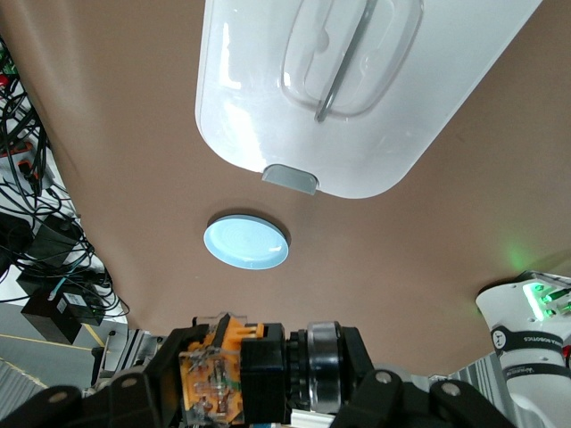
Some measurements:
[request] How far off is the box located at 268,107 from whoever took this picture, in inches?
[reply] Roughly 13.2 in.
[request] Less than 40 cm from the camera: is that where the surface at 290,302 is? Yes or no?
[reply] no
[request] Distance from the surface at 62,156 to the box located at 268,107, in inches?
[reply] They're about 19.8 in apart.
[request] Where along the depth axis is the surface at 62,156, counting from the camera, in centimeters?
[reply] Somewhere near 63.9 cm.
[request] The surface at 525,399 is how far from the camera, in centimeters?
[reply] That's 62.5 cm.
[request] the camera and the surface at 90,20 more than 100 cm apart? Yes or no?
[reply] no
